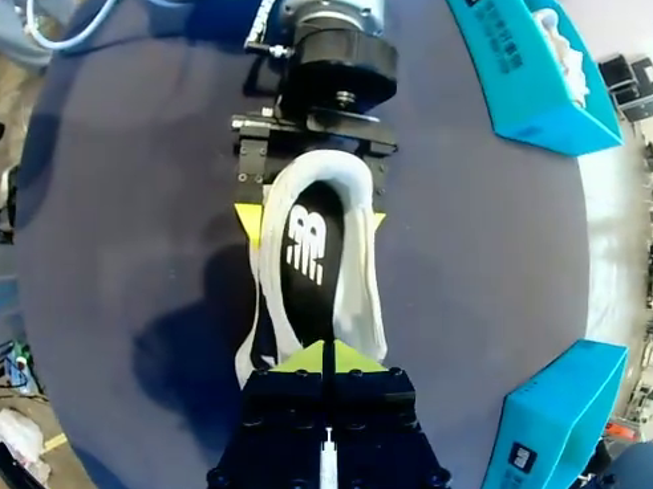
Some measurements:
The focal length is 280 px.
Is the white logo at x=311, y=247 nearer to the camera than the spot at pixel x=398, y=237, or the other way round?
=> The white logo at x=311, y=247.
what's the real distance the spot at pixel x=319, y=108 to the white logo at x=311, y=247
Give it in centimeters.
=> 10.8 centimetres.
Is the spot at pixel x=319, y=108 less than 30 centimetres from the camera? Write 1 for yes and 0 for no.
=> 1
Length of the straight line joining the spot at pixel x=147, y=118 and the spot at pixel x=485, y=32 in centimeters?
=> 47.5 centimetres.
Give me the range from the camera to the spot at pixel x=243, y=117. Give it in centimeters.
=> 18.9 centimetres.
